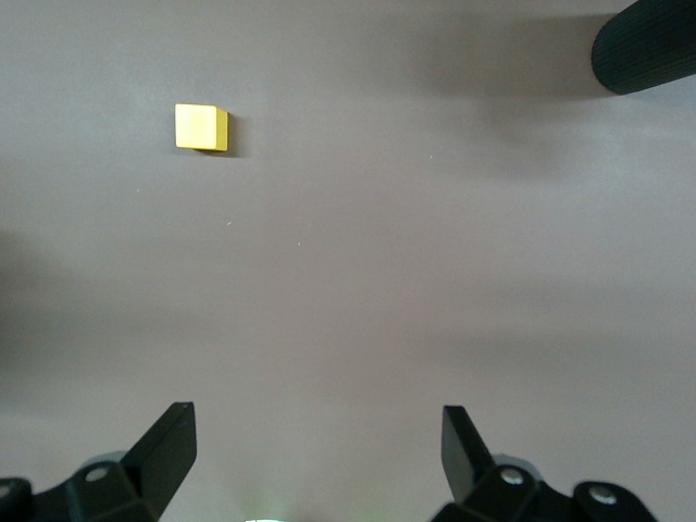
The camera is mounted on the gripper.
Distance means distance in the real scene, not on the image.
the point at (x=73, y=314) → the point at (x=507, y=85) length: 67.4 cm.
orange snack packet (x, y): No orange snack packet in view.
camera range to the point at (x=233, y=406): 62.5 cm.
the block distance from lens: 50.2 cm.
